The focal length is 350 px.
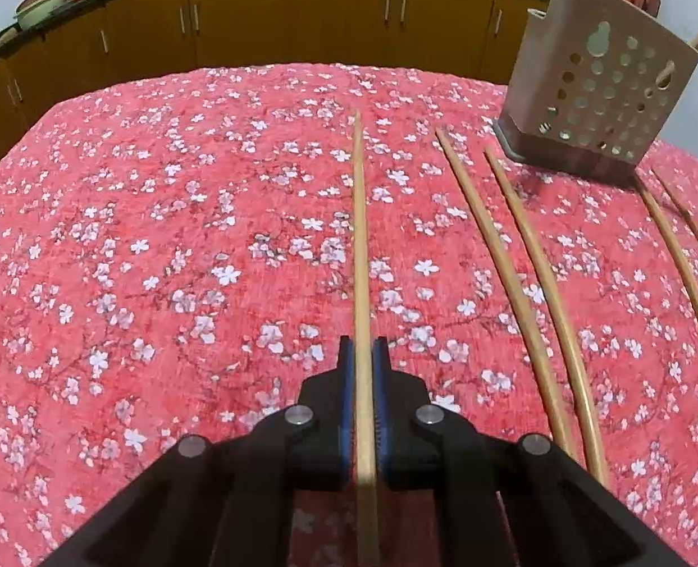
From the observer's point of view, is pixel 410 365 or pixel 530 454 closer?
pixel 530 454

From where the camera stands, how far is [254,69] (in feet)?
0.92

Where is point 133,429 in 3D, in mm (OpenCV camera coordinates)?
(-82, 57, 104)

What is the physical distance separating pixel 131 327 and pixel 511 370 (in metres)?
0.16

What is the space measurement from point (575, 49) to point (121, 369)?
28.6 centimetres

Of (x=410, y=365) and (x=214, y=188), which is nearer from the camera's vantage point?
(x=410, y=365)

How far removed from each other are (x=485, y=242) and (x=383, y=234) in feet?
0.17

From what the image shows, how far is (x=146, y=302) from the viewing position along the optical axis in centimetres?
13.6

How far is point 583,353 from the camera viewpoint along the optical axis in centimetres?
13.1

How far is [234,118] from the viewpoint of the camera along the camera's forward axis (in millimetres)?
224

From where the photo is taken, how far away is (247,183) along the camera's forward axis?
182 millimetres

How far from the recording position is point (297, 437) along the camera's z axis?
2.91 inches

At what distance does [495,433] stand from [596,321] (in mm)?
83

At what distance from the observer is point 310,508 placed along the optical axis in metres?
0.10

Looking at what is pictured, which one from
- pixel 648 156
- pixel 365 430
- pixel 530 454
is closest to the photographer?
pixel 530 454

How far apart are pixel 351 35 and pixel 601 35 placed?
1.18m

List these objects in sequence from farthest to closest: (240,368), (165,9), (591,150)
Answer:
(165,9)
(591,150)
(240,368)

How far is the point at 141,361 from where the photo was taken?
120mm

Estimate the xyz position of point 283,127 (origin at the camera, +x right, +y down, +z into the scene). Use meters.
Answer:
(-0.046, -0.106, 0.217)

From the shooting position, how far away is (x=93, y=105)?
25.5 cm

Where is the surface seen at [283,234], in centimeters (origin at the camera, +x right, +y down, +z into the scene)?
(-3.1, -2.3, 16.1)

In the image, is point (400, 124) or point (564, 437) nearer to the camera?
point (564, 437)

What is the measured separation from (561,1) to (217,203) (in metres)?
0.23
